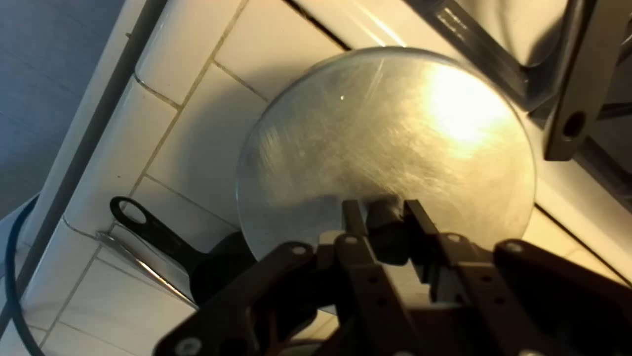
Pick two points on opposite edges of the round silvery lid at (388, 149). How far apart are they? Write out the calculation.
Real size: about 14.4 cm
Opposite edges: (239, 156), (530, 143)
Apparent size = sqrt((530 - 239)^2 + (156 - 143)^2) = 291 px
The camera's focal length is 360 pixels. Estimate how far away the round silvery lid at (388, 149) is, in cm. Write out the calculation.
Distance from the camera = focal length * real size / apparent size = 360 * 14.4 / 291 = 17.8 cm
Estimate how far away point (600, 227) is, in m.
0.317
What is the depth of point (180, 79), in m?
0.255
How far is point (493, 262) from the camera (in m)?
0.119
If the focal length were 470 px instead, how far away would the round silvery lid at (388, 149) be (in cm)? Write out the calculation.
Distance from the camera = focal length * real size / apparent size = 470 * 14.4 / 291 = 23.3 cm
